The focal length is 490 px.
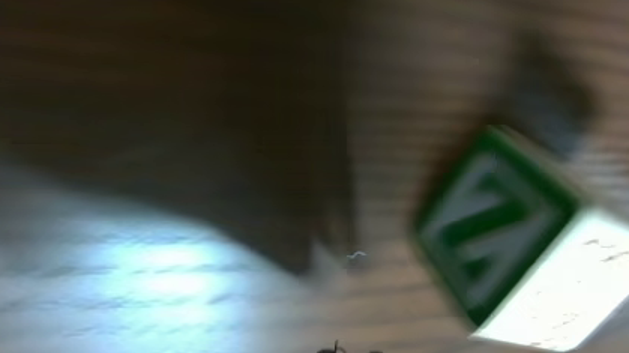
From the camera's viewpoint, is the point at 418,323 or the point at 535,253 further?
the point at 418,323

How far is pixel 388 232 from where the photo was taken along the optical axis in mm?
105

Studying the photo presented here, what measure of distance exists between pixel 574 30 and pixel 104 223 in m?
0.093

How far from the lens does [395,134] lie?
0.092 meters

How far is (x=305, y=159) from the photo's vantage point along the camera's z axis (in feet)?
0.292

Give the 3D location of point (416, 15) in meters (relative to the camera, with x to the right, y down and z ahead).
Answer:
(0.017, -0.026, 0.081)

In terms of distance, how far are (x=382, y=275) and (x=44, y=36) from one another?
0.079 meters

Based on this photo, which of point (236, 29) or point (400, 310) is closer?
point (236, 29)

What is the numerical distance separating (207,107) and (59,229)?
3.2 cm

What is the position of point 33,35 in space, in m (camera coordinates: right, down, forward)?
(-0.037, -0.018, 0.067)

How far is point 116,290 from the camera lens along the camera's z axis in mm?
92

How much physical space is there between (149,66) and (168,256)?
0.117 feet

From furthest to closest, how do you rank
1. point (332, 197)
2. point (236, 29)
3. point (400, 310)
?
point (400, 310) > point (332, 197) > point (236, 29)

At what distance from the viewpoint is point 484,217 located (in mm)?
94

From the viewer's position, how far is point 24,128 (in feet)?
0.239

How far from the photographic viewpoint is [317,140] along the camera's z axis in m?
0.088

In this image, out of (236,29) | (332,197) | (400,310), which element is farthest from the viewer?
(400,310)

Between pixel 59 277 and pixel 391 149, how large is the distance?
64 millimetres

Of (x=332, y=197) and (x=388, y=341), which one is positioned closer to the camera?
(x=332, y=197)

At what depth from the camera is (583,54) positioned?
3.73 inches

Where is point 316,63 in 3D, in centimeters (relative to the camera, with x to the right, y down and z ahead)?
(0.0, -1.8, 8.0)

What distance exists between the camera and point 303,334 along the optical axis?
114 mm

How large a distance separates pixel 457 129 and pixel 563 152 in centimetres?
3.2
